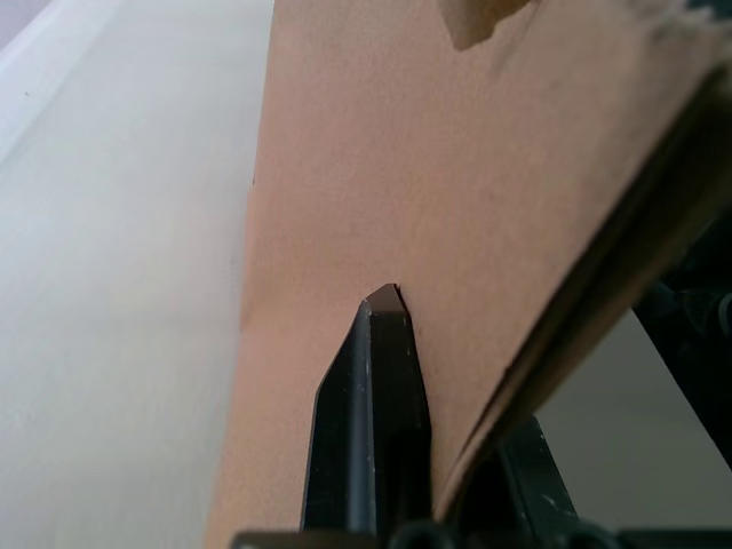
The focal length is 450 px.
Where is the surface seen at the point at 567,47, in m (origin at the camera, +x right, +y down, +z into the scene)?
(0.031, -0.036, 0.069)

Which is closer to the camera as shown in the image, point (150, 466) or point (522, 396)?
point (522, 396)

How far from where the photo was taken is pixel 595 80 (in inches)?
2.47

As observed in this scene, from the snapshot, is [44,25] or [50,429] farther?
[44,25]

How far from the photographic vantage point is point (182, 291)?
20.7 centimetres

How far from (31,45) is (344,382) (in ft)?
1.26

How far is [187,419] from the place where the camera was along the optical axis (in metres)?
0.17

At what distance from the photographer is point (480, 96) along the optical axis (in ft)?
0.24

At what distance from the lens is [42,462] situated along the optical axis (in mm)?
156

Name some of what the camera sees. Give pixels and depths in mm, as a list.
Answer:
- brown paper wall [378, 173]: 108 mm

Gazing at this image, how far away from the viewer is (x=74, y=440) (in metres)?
0.16

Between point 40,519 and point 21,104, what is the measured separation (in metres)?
0.25

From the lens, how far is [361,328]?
7.5cm

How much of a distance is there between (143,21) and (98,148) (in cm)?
16.7

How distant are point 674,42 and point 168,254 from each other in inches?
8.37

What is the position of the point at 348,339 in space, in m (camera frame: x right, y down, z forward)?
(-0.003, 0.010, 0.076)

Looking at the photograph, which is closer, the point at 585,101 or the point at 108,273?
the point at 585,101

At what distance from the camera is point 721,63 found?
1.90 inches
